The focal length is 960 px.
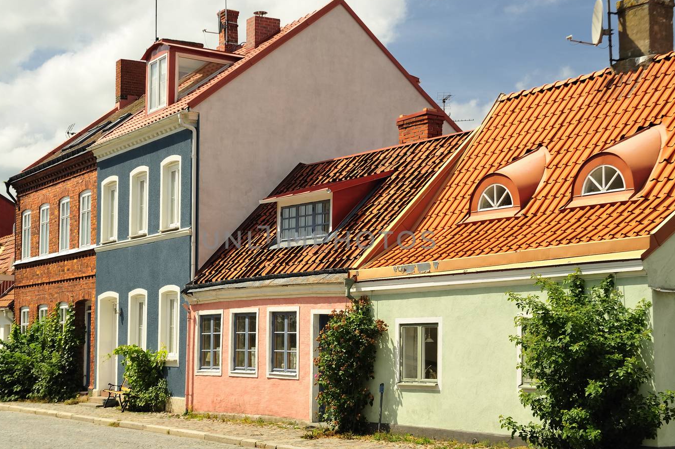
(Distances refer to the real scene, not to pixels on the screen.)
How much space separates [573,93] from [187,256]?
33.3 ft

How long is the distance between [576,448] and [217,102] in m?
13.7

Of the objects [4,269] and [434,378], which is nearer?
[434,378]

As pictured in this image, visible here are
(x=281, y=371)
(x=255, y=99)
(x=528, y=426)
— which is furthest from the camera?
(x=255, y=99)

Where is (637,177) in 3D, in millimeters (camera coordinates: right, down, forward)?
(4774, -746, 15397)

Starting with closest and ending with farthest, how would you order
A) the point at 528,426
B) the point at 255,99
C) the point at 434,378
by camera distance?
the point at 528,426 < the point at 434,378 < the point at 255,99

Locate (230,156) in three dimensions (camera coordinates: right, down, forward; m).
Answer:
(-2.70, -1.71, 24.10)

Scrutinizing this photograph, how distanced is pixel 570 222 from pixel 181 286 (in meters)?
11.4

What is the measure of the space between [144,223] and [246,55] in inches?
210

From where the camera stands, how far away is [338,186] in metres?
21.0

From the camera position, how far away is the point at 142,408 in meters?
24.4

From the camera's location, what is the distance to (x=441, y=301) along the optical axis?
16540 mm

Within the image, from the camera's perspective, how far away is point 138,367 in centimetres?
2418

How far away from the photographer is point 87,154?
2877 centimetres

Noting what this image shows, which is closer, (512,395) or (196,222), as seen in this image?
(512,395)

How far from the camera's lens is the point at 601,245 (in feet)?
45.1

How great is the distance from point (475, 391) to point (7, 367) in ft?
60.1

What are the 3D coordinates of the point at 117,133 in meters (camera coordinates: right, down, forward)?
(-6.29, -2.62, 27.46)

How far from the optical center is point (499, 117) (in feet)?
65.8

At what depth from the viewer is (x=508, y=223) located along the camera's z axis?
16.9 meters

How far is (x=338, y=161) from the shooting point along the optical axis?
942 inches

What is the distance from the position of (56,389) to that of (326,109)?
1154 centimetres

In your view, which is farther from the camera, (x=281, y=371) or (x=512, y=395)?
(x=281, y=371)
